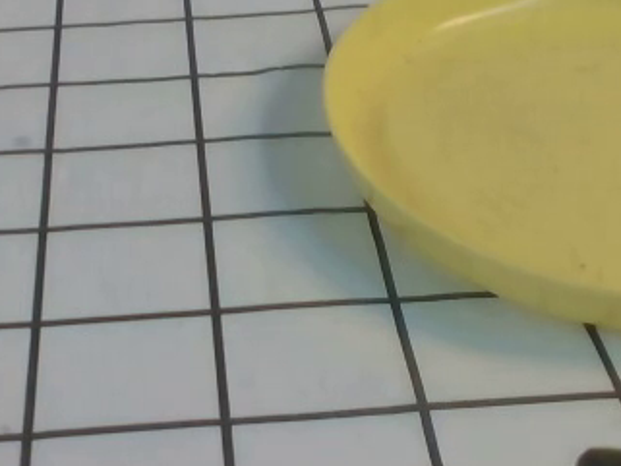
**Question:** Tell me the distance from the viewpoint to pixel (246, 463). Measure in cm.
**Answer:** 27.2 centimeters

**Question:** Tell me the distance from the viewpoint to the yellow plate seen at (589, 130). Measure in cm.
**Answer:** 37.0 centimeters

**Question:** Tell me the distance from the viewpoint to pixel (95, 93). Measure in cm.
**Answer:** 39.4 centimeters

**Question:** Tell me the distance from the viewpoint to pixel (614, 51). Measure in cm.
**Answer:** 40.5 centimeters

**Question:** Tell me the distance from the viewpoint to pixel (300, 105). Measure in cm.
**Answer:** 38.7 centimeters

